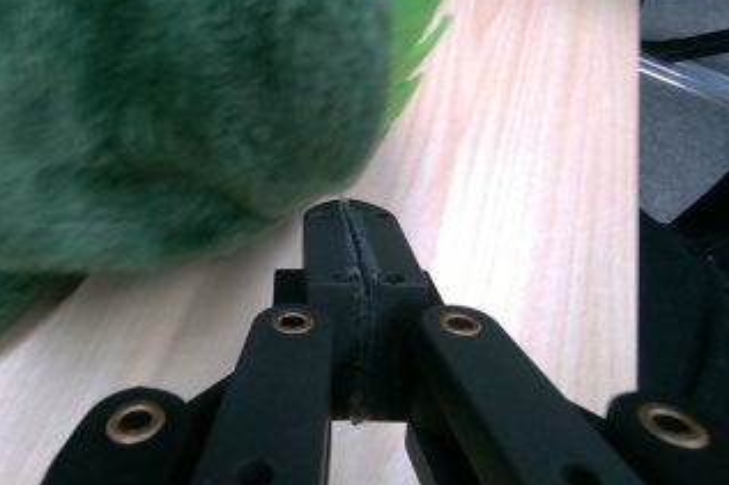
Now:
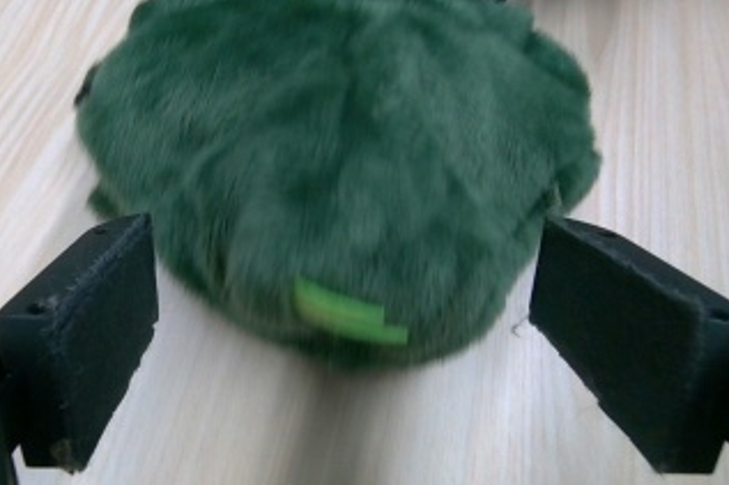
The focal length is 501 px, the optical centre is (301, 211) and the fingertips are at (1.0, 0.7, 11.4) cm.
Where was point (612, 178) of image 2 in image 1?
[470, 167]
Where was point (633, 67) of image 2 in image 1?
[518, 49]
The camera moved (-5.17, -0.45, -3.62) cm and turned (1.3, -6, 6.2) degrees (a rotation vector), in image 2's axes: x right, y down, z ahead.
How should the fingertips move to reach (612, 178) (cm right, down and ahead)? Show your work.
In image 1: (470, 167)
Lens distortion: small
With the camera's turn undone = (470, 167) rotated by (-1.3, 6, -6.2) degrees = (525, 155)
Disparity in x = 525 - 612 = -87 px
Pixels from centre = 525 - 301 = 224 px
Depth = (focal length * move right - pixels from centre * move ahead) / disparity = (501 * (-5.17) - 224 * (-3.62)) / (-87) = (-2590.17 - (-810.88)) / (-87) = -1779.29 / (-87) = 20.5 cm
Right of the camera: about 12.9 cm
Down from the camera: about -1.4 cm
Offset = (right, down, depth) - fingertips = (12.9, -1.4, 20.5) - (1.0, 0.7, 11.4) = (11.9, -2.1, 9.1) cm
Is that point where the fingertips would close? no
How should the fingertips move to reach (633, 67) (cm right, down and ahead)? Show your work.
In image 1: (518, 49)
Lens distortion: small
With the camera's turn undone = (518, 49) rotated by (-1.3, 6, -6.2) degrees = (562, 27)
Disparity in x = 562 - 633 = -71 px
Pixels from centre = 562 - 301 = 261 px
Depth = (focal length * move right - pixels from centre * move ahead) / disparity = (501 * (-5.17) - 261 * (-3.62)) / (-71) = (-2590.17 - (-944.82)) / (-71) = -1645.35 / (-71) = 23.2 cm
Right of the camera: about 15.6 cm
Down from the camera: about -6.7 cm
Offset = (right, down, depth) - fingertips = (15.6, -6.7, 23.2) - (1.0, 0.7, 11.4) = (14.6, -7.4, 11.8) cm
Is that point where the fingertips would close? no
